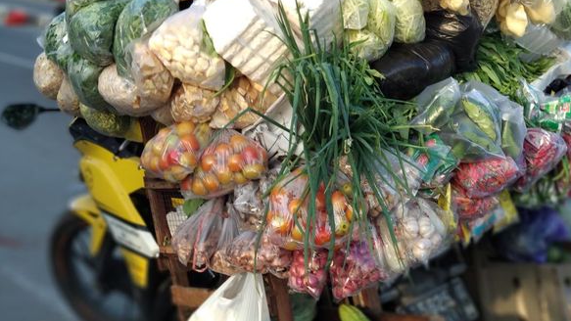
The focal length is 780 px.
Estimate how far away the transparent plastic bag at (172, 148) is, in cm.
184.2
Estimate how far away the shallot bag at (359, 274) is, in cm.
185.2
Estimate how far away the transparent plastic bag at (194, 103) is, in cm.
183.6
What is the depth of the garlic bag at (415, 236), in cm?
185.2
